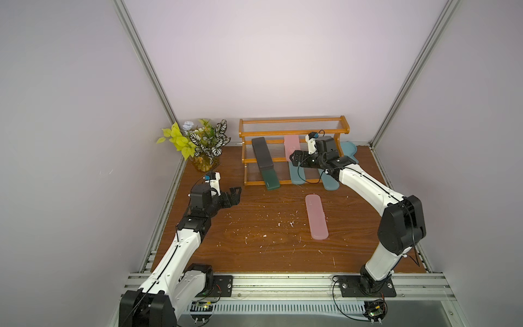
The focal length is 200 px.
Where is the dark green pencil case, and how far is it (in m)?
(271, 180), 1.030 m
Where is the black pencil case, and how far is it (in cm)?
(265, 160), 94.2 cm
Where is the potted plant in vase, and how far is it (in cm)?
(201, 144), 88.0 cm
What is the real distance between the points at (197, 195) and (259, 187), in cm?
46.1
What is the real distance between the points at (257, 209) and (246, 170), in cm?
22.0
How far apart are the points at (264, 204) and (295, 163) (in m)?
0.293
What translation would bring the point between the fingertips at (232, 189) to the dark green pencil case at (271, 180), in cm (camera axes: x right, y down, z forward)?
17.1, -1.9, 19.3
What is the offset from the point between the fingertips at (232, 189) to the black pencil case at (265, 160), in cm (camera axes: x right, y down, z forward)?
13.8, -12.3, 10.5
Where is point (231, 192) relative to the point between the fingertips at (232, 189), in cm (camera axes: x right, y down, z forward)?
1.2, -0.2, -9.0
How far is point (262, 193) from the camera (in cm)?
101.2
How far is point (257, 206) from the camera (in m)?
0.966
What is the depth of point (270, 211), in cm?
95.0
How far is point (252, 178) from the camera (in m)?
1.235
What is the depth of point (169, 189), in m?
1.095
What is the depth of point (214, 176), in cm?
73.8
